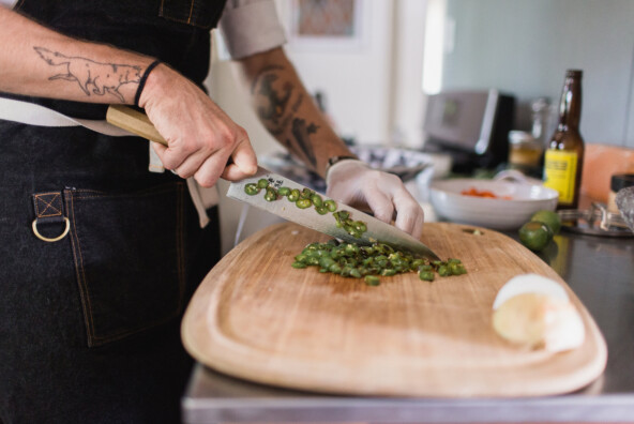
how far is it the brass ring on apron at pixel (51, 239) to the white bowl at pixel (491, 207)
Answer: 549 millimeters
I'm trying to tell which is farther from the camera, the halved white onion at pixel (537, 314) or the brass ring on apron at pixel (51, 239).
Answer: The brass ring on apron
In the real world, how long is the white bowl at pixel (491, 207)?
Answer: 170 millimeters
